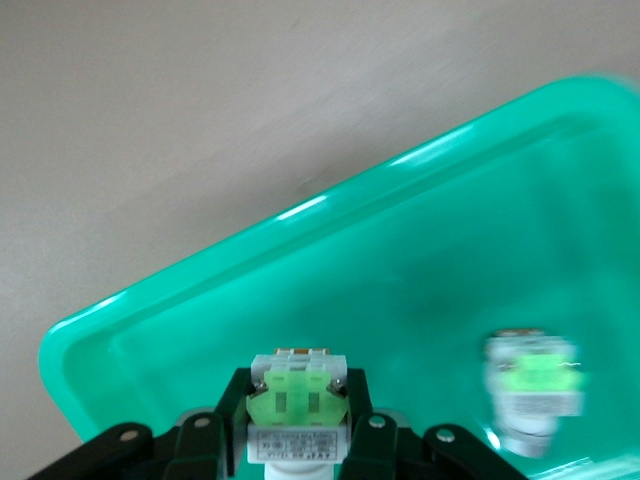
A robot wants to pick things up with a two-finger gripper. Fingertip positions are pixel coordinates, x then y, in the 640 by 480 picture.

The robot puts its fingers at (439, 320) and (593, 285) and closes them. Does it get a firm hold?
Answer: No

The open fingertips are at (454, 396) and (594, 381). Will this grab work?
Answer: Yes

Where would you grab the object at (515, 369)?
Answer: [[451, 393], [599, 371]]

